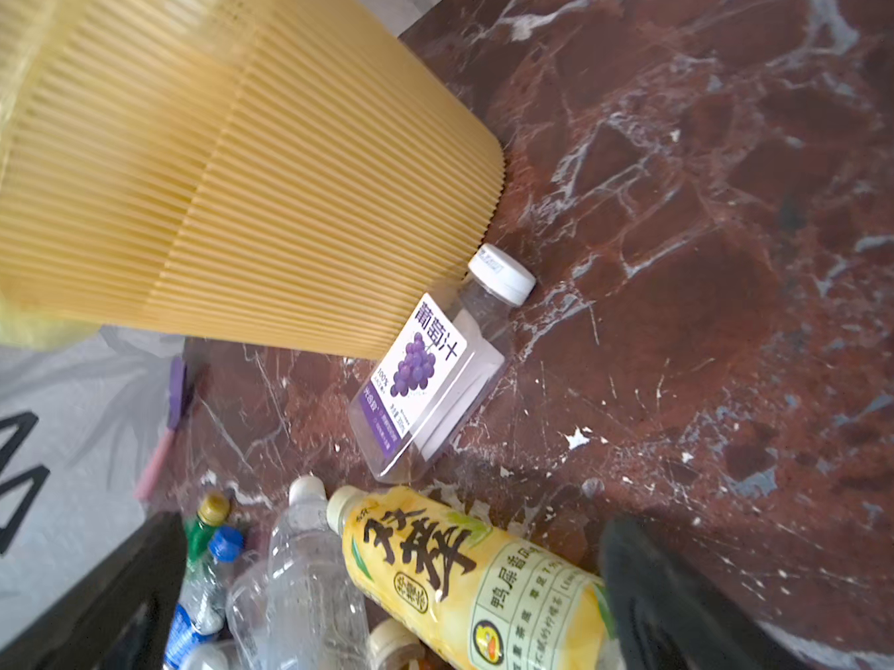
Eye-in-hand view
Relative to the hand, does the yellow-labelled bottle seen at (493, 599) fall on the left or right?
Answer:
Right, that's it.
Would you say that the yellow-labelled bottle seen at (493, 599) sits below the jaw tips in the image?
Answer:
Yes.
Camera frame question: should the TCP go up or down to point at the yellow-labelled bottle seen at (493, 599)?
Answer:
That's a move down.
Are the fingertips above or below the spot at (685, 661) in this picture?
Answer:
In the picture, the fingertips are above the spot at (685, 661).
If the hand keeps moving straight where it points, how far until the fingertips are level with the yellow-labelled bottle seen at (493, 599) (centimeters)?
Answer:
That'd be 5.3 cm.
